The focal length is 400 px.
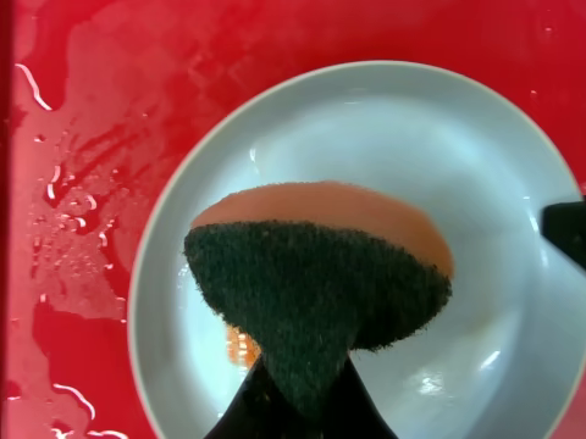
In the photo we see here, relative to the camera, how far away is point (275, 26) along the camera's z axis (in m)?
0.165

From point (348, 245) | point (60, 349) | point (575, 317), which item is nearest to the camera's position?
point (348, 245)

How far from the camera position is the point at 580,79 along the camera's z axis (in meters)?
0.195

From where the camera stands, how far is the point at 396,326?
0.074 metres

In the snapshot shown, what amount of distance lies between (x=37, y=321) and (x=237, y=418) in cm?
12.4

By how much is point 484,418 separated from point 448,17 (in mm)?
188

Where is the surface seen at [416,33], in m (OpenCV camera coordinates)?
(0.056, -0.085, 0.178)

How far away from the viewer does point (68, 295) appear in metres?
0.151

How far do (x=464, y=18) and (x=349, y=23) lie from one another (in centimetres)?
5.8

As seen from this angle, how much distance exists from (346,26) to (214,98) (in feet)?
0.216

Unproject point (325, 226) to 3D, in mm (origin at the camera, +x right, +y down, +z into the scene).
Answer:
(6, 1, 71)

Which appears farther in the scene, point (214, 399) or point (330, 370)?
point (214, 399)

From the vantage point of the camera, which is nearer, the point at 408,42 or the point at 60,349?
the point at 60,349

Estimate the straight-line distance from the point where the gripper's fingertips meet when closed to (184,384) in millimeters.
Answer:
83

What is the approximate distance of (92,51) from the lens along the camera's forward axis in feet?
0.497

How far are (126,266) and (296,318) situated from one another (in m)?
0.107

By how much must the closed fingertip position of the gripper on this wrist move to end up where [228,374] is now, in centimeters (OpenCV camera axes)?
(-2.8, 2.9, 6.5)

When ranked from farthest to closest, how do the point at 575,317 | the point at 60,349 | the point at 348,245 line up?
1. the point at 575,317
2. the point at 60,349
3. the point at 348,245

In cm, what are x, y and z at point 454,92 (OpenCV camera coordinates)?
(6.8, -5.4, 16.4)

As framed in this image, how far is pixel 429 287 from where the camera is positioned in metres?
0.073

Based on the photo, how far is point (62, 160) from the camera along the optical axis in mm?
150

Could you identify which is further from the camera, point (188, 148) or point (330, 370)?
point (188, 148)

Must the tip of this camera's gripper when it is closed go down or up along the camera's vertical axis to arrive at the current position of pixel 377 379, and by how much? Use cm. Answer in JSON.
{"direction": "down", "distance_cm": 3.7}

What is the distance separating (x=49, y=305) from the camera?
0.150 m

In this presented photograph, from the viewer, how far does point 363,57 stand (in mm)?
172

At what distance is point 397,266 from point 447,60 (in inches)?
5.79

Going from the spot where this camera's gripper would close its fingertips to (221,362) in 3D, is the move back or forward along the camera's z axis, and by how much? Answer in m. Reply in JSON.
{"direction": "forward", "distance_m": 0.065}
